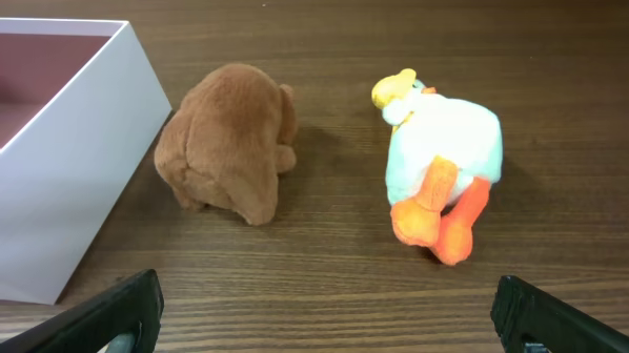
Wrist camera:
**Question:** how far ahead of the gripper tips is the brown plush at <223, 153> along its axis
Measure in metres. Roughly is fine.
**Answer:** About 0.12 m.

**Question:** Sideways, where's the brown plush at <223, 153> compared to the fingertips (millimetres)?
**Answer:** Left: 68 mm.

